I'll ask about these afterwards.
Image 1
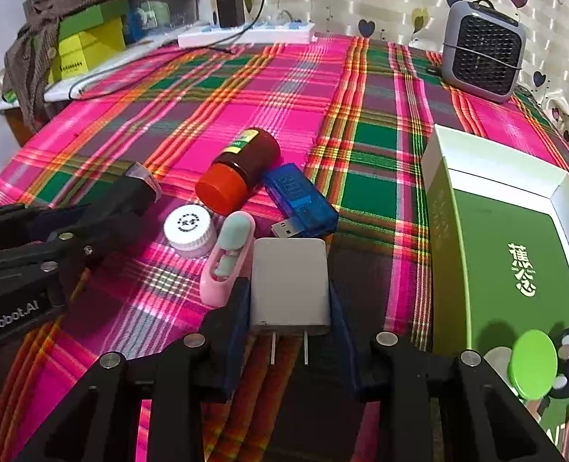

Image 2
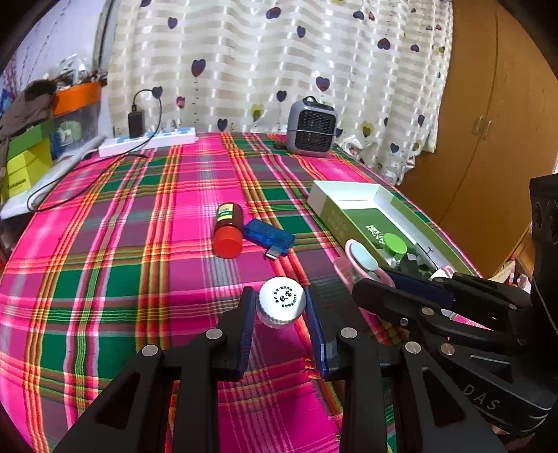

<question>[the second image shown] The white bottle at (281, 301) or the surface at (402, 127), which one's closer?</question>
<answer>The white bottle at (281, 301), by the look of it.</answer>
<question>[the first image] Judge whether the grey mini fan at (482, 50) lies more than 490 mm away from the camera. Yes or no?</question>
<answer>no</answer>
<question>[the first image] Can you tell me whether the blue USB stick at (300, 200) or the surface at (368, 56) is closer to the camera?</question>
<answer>Closer: the blue USB stick at (300, 200)</answer>
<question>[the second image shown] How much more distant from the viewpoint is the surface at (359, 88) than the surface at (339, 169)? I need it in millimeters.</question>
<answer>The surface at (359, 88) sits 226 mm further back.</answer>
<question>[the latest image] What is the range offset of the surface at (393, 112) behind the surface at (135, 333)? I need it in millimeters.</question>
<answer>It's 646 mm deeper.</answer>
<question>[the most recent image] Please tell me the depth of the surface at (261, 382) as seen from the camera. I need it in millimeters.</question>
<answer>The depth is 124 mm.</answer>
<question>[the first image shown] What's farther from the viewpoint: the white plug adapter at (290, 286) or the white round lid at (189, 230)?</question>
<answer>The white round lid is farther.</answer>
